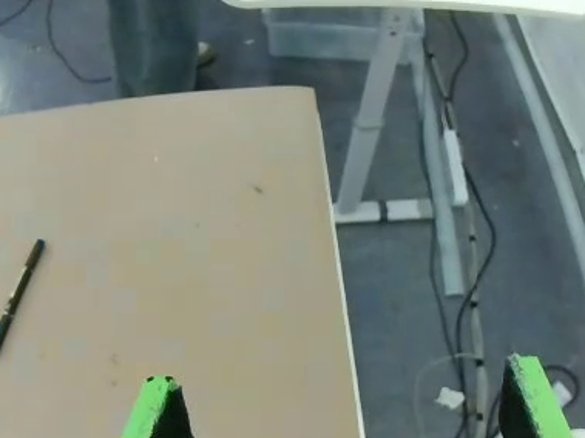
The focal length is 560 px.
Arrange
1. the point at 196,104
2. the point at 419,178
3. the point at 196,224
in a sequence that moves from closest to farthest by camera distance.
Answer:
the point at 196,224, the point at 196,104, the point at 419,178

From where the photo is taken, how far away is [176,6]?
4.401ft

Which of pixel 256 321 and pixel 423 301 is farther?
pixel 423 301

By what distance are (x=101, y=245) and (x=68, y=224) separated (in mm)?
48

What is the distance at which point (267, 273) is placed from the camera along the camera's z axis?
0.55m

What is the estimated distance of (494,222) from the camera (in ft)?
5.28

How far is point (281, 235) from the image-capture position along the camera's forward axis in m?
0.57

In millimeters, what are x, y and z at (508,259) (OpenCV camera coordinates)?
(631, 116, 1552)

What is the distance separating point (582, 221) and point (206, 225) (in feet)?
4.70

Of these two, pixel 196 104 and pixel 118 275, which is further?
pixel 196 104

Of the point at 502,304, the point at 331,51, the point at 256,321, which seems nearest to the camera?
the point at 256,321

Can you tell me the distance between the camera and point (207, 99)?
25.48 inches

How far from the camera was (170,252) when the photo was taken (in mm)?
556

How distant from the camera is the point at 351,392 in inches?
19.58

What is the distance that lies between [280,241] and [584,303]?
129.3 centimetres

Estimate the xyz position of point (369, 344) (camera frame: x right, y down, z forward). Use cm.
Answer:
(20.2, 33.1, 144.2)

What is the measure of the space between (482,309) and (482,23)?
118.7 cm

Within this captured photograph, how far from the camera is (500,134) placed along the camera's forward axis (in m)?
1.77

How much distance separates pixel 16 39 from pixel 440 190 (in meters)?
1.65

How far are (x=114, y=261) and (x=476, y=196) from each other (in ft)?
4.38

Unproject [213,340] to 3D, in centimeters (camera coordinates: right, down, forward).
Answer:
(-7.5, 11.3, 51.6)

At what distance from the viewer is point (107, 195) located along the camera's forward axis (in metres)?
0.58

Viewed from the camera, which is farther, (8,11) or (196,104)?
(8,11)
